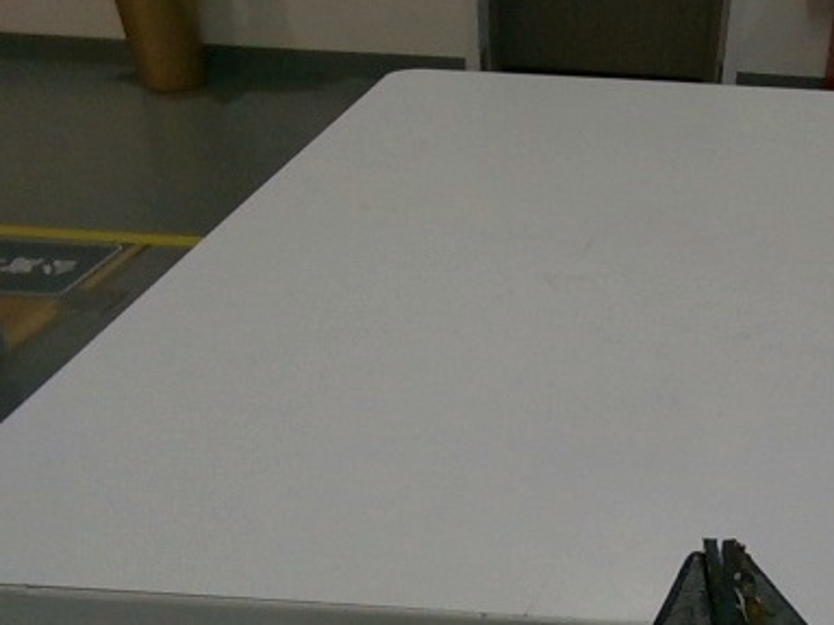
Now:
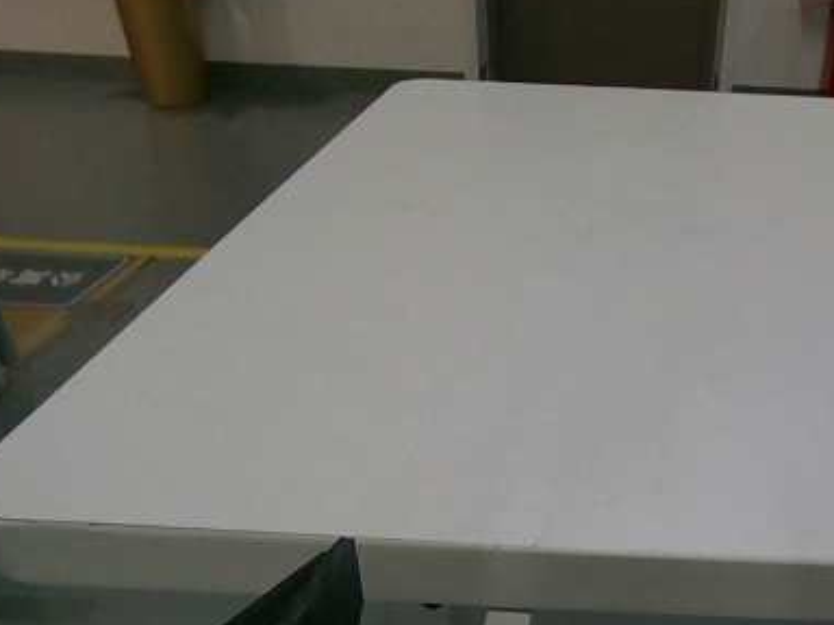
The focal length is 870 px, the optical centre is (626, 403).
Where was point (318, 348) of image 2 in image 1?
[294, 372]
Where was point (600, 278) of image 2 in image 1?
[602, 292]
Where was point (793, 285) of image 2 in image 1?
[810, 300]
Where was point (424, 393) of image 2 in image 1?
[408, 427]
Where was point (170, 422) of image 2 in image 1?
[126, 460]
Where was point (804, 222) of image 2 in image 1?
[820, 229]
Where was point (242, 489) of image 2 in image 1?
[201, 543]
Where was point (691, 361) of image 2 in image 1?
[701, 389]
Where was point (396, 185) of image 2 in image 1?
[385, 185]
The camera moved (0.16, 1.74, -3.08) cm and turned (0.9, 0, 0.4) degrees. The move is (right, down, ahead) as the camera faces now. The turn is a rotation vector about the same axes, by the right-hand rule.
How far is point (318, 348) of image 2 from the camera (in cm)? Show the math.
Same point in image 1: (294, 372)
Lens distortion: small
Corrected for the turn = (294, 372) rotated by (-0.9, 0, -0.4) degrees = (294, 388)
Parallax in y = 388 - 348 = 40 px
Pixels from centre = 388 - 403 = -15 px
Depth = (focal length · move down - pixels from centre · move ahead) / parallax = (870 · 1.74 - (-15) · (-3.08)) / 40 = (1513.8 - 46.2) / 40 = 1467.6 / 40 = 36.7 cm
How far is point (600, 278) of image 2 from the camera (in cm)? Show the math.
Same point in image 1: (602, 292)
Lens distortion: small
Corrected for the turn = (602, 292) rotated by (-0.9, 0, -0.4) degrees = (601, 306)
Parallax in y = 306 - 278 = 28 px
Pixels from centre = 306 - 403 = -97 px
Depth = (focal length · move down - pixels from centre · move ahead) / parallax = (870 · 1.74 - (-97) · (-3.08)) / 28 = (1513.8 - 298.76) / 28 = 1215.04 / 28 = 43.4 cm
